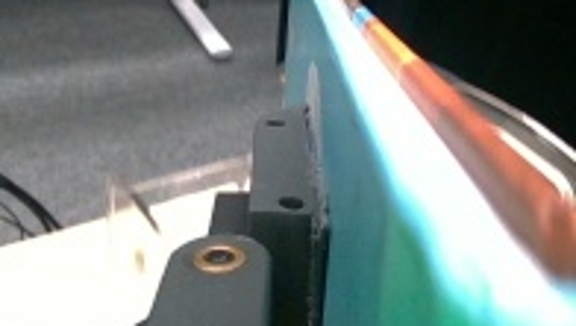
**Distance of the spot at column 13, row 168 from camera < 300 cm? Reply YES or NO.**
YES

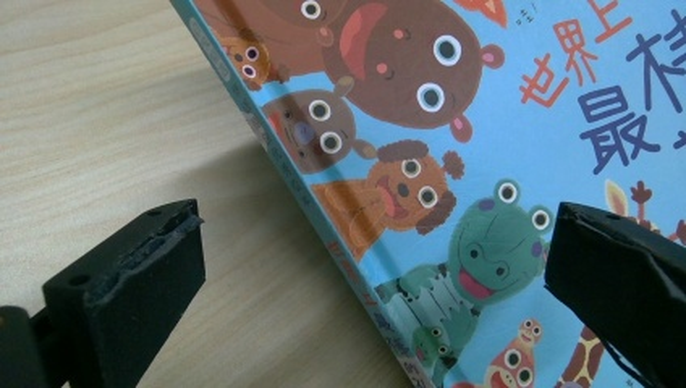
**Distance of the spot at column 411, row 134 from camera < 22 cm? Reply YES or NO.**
YES

